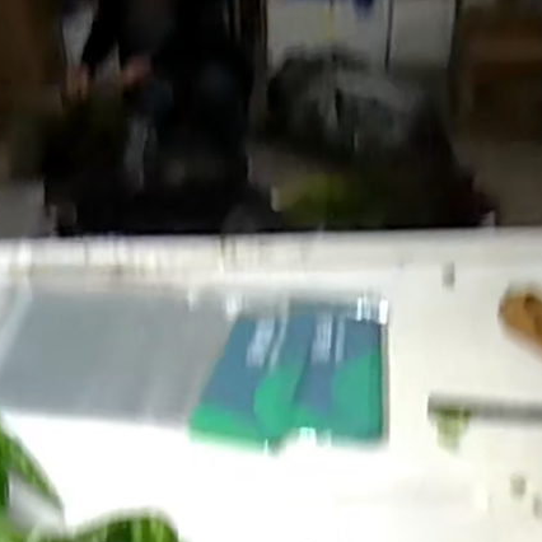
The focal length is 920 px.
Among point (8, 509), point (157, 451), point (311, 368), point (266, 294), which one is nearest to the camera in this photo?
point (8, 509)

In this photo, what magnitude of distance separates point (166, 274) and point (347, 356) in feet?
0.967

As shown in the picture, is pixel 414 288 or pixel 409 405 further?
pixel 414 288

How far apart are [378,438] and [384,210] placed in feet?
6.063

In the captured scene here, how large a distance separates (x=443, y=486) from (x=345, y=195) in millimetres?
1918

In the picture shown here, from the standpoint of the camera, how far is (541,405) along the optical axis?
38.08 inches

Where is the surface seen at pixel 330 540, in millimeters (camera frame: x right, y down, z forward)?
(54, 246, 829)

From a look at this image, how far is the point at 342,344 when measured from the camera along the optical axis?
3.541 ft

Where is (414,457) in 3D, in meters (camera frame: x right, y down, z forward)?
(0.143, 0.188, 0.924)

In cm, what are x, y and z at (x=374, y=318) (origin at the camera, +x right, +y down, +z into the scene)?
(12.4, 5.9, 112.0)

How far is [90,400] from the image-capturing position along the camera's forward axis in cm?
99.7

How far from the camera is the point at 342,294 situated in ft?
3.829

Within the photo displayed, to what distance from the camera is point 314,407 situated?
983 millimetres

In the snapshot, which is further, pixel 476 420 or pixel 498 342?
pixel 498 342

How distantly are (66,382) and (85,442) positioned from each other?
0.367 ft

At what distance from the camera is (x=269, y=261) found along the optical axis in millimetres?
1234

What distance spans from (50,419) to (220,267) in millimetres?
354

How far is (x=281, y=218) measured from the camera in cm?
267.0

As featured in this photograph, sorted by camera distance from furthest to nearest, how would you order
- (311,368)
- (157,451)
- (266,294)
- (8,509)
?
(266,294), (311,368), (157,451), (8,509)

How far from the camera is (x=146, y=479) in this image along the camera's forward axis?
89.2 cm

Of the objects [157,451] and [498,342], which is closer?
[157,451]

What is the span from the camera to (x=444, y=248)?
1261 millimetres

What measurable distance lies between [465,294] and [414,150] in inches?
64.30
